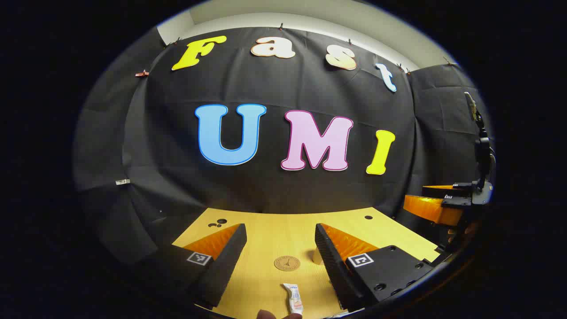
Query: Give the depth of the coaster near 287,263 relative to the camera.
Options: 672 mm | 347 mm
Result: 347 mm
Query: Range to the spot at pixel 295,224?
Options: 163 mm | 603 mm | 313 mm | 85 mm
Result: 603 mm
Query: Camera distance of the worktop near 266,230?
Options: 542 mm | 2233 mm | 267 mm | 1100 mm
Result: 542 mm
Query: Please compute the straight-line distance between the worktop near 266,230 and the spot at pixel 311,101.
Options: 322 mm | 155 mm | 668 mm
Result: 668 mm
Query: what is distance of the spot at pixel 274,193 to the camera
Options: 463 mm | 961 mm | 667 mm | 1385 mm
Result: 667 mm
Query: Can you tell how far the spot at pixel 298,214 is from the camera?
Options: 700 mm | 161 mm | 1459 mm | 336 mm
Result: 700 mm
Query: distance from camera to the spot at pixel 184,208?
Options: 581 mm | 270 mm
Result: 581 mm
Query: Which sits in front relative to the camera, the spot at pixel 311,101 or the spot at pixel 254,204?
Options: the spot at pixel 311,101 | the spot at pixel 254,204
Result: the spot at pixel 311,101
